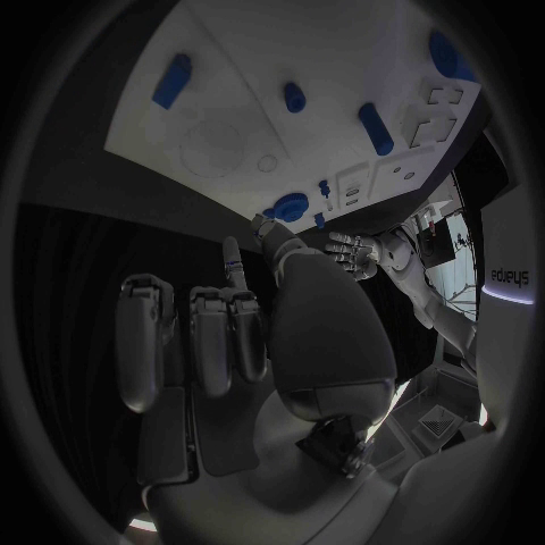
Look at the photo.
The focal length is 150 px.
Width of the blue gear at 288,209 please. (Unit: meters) 0.06 m
